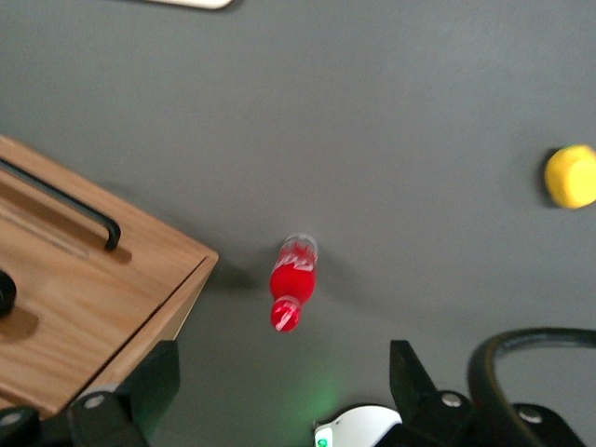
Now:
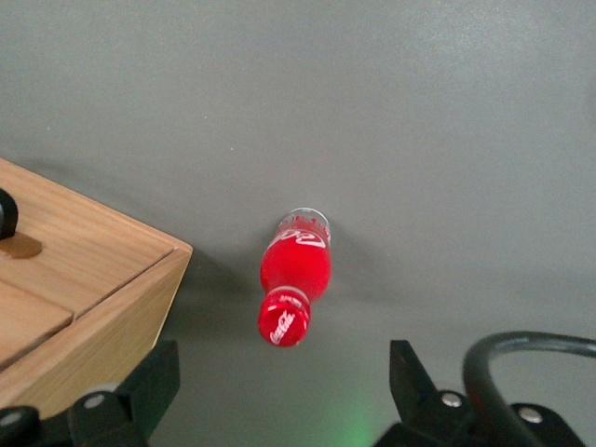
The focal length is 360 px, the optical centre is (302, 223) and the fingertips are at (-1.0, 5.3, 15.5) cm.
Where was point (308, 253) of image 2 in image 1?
[302, 275]
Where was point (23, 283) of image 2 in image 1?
[130, 281]
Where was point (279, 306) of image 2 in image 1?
[283, 309]
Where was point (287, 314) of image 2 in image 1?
[287, 314]
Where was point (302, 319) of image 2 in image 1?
[295, 317]
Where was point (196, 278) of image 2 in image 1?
[219, 275]
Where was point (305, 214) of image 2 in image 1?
[301, 241]
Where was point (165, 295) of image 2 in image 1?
[199, 288]
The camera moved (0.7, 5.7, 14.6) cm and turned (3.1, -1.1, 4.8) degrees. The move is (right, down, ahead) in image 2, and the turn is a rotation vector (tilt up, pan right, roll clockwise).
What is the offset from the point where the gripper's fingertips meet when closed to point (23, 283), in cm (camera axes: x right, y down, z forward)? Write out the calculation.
Same point in image 1: (130, 281)
Lens distortion: small
With the camera's turn undone = (130, 281) rotated by (-3.1, 1.1, -4.8) degrees = (143, 315)
Parallax in x = 143 − 23 = 120 px
Pixels from centre = 143 − 302 = -159 px
Depth = (focal length × move right − pixels from centre × move ahead) / parallax = (360 × 0.7 − (-159) × 14.6) / 120 = (252 − (-2321.4)) / 120 = 2573.4 / 120 = 21.4 cm
Right of the camera ≈ -16.8 cm
Down from the camera ≈ 3.6 cm
Offset = (right, down, depth) − fingertips = (-16.8, 3.6, 21.4) − (-1.0, 5.3, 15.5) = (-15.8, -1.7, 5.9) cm
Between the fingers? no
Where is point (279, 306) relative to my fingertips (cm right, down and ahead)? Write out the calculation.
Same point in image 1: (283, 309)
Lens distortion: small
With the camera's turn undone = (283, 309) rotated by (-3.1, 1.1, -4.8) degrees = (298, 331)
Parallax in y = 331 − 306 = 25 px
Pixels from centre = 331 − 223 = 108 px
Depth = (focal length × move down − pixels from centre × move ahead) / parallax = (360 × 5.7 − 108 × 14.6) / 25 = (2052 − 1576.8) / 25 = 475.2 / 25 = 19.0 cm
Right of the camera = (x − centre x) × depth / focal length = (279 − 302) × 19.0 / 360 = -1.2 cm
Down from the camera = (y − centre y) × depth / focal length = (306 − 223) × 19.0 / 360 = 4.4 cm
Offset = (right, down, depth) − fingertips = (-1.2, 4.4, 19.0) − (-1.0, 5.3, 15.5) = (-0.2, -0.9, 3.5) cm
Between the fingers? no
